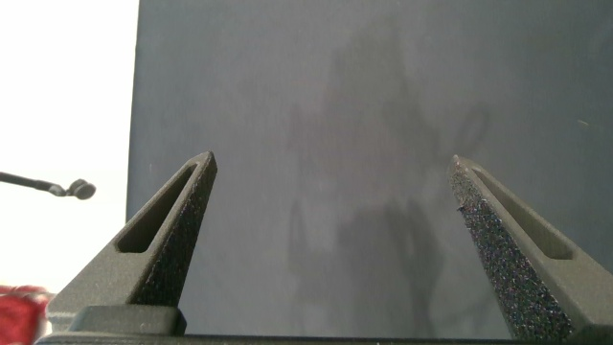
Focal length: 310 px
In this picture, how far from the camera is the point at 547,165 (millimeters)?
around 249 millimeters
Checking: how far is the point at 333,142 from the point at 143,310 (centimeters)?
around 24.0 centimeters
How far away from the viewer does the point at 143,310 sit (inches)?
around 2.4 inches
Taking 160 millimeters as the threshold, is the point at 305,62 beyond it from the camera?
yes
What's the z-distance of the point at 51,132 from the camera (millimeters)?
around 359 millimeters
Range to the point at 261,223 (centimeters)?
around 29.3 centimeters
